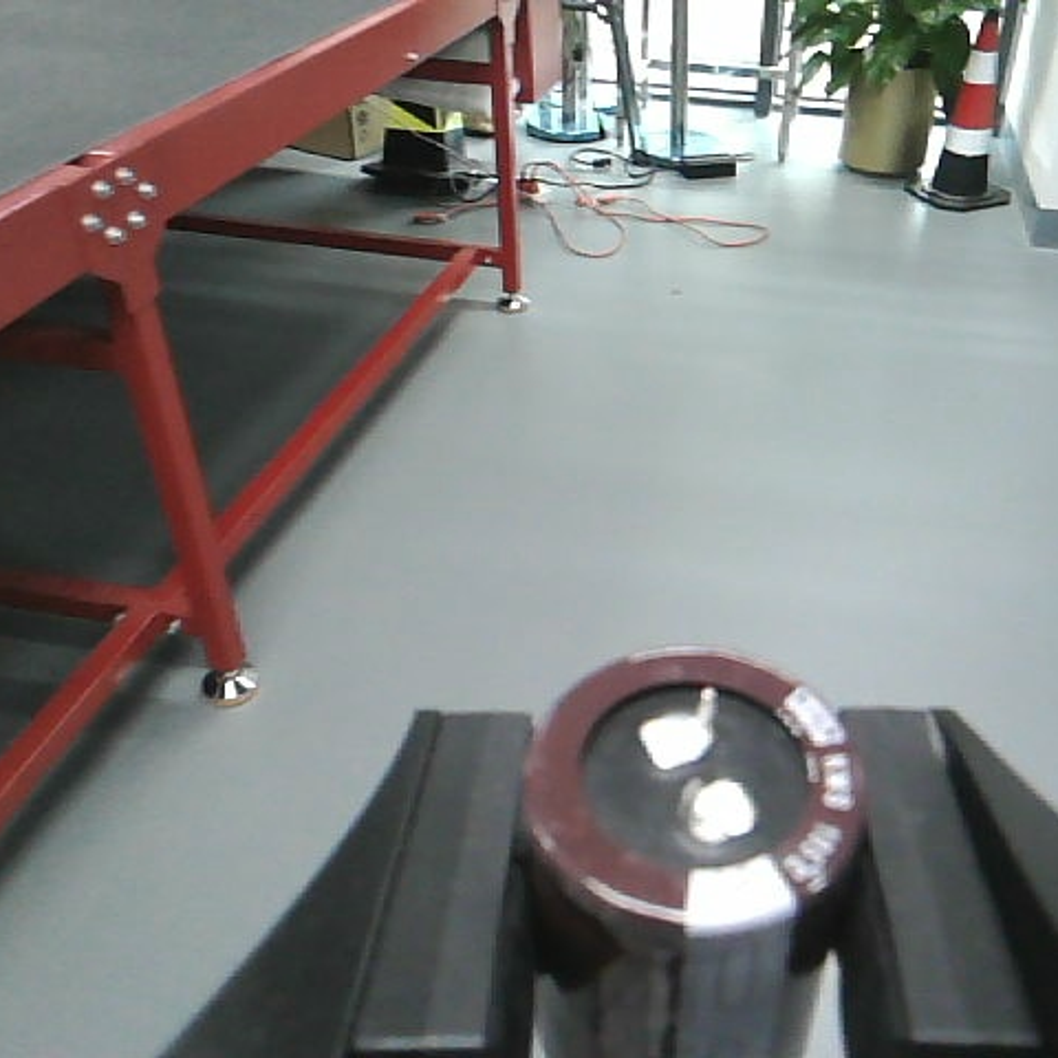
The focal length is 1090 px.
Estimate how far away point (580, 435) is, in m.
2.22
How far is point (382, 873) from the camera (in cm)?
9.5
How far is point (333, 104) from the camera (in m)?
1.62
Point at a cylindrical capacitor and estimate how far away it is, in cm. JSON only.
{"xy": [695, 787], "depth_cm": 10.1}
